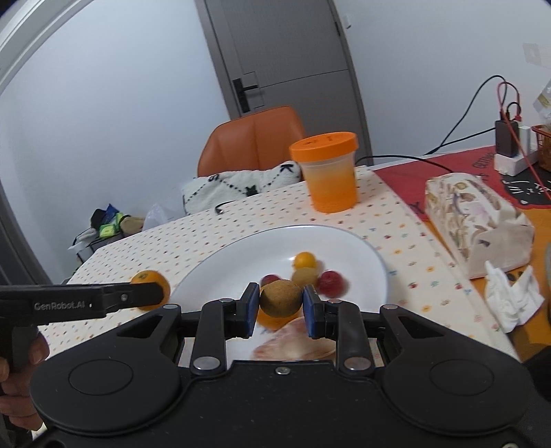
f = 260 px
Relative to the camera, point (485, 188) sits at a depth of twenty centimetres.
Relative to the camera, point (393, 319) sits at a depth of eight centimetres.
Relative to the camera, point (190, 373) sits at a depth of five centimetres.
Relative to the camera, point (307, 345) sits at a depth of seventeen centimetres.
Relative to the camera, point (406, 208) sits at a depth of thirty-three centimetres.
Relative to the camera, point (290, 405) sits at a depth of four centimetres.
